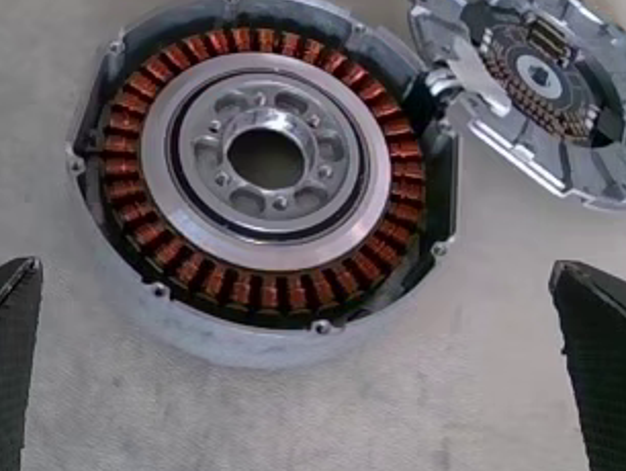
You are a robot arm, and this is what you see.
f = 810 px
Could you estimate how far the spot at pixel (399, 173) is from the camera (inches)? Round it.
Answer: 8 inches
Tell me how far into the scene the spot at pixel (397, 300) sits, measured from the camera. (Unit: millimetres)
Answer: 184 millimetres
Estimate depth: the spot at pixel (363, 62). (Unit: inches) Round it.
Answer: 9 inches
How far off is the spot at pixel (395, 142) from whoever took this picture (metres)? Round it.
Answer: 0.21 metres
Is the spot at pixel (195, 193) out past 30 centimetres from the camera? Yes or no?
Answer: no
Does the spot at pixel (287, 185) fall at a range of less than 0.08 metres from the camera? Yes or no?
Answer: no
